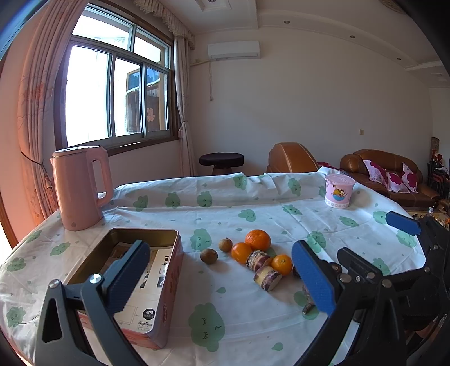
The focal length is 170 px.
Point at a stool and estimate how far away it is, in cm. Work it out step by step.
Pixel: (222, 162)
Endpoints: (202, 165), (243, 161)
Apparent size = √((243 - 202)² + (165 - 161)²) = 41 px
True size ≈ 52.1 cm
Depth = focal length · true size / apparent size = 170 · 52.1 / 41 = 216.0 cm
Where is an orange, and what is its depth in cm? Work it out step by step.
Pixel: (258, 239)
Endpoints: (249, 231), (268, 248)
Apparent size = √((268 - 249)² + (248 - 231)²) = 25 px
True size ≈ 4.5 cm
Depth = focal length · true size / apparent size = 170 · 4.5 / 25 = 30.6 cm
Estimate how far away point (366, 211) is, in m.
0.361
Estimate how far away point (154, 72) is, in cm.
172.2
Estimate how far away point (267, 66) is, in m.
1.979
